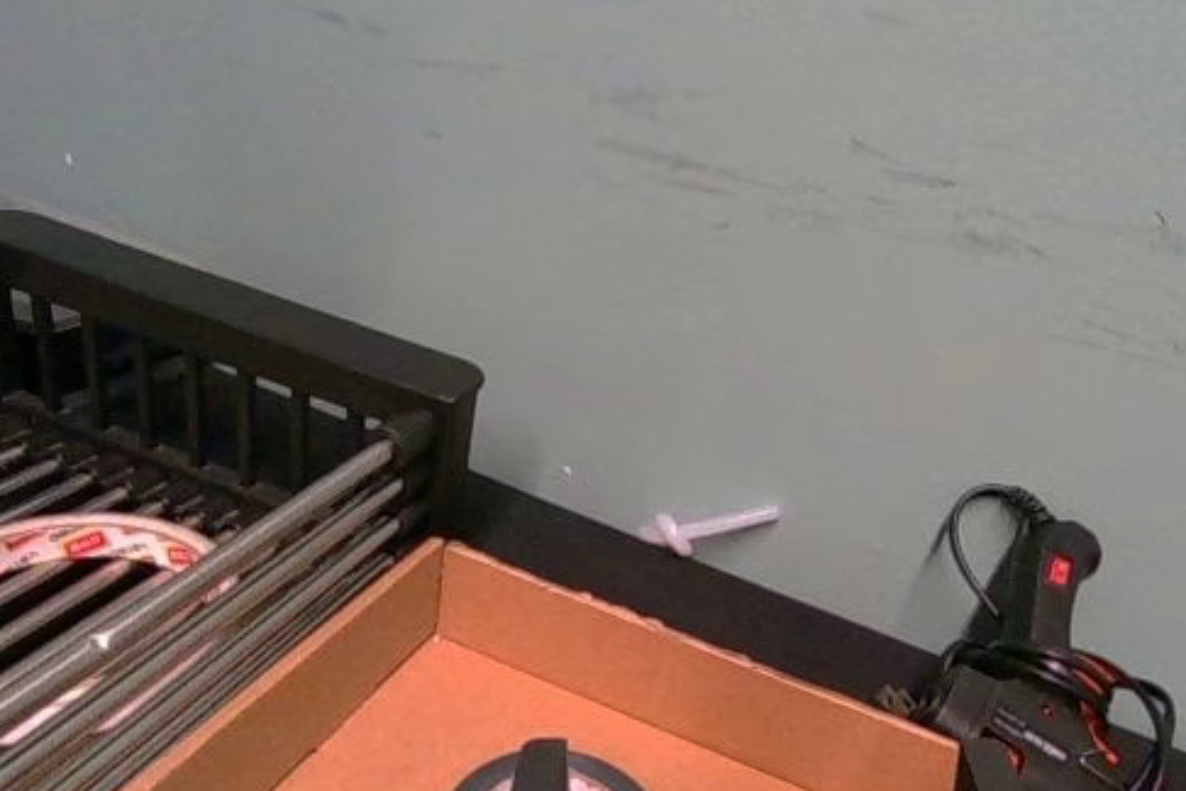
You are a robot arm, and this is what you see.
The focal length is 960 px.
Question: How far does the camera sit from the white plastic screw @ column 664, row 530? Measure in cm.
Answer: 42.3 centimeters

